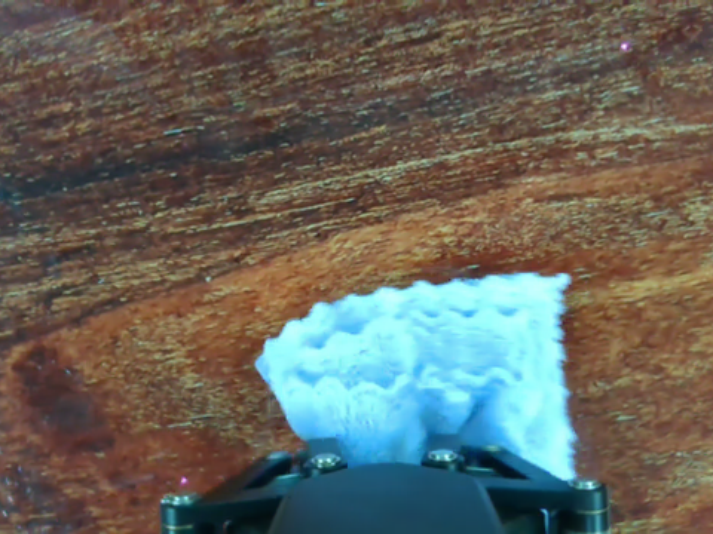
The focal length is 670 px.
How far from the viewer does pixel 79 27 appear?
290 mm

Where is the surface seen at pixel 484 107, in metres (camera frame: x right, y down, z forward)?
(0.053, -0.066, 0.278)

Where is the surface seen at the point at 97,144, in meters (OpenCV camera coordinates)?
(-0.109, -0.052, 0.291)

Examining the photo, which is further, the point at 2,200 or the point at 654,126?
the point at 2,200

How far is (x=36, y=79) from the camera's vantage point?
29.3 centimetres

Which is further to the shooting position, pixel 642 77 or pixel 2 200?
pixel 2 200

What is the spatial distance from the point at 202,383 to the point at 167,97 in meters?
0.12

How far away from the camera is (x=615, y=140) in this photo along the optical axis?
0.27 m

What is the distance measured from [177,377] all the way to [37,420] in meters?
0.06

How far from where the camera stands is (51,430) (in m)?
0.30

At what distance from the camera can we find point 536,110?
0.905 feet

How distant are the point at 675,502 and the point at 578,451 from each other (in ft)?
0.15

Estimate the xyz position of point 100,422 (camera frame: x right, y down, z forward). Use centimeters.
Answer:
(-11.0, 6.7, 29.4)

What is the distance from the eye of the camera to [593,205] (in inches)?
10.83

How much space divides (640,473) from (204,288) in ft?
0.66

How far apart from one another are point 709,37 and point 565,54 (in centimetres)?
5.9

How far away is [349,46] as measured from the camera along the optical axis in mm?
282

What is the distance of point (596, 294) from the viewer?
0.28m

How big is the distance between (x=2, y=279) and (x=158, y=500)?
0.12 meters

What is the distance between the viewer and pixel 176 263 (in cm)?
28.9
